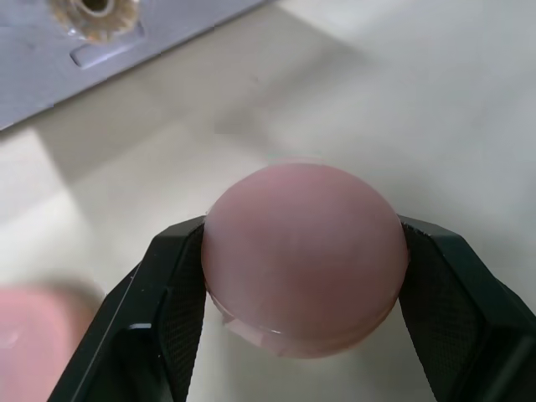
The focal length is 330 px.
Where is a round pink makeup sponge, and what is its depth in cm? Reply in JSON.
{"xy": [306, 251], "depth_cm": 7.8}
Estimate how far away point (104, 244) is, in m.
0.14
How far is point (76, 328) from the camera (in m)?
0.10
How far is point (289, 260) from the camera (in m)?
0.08
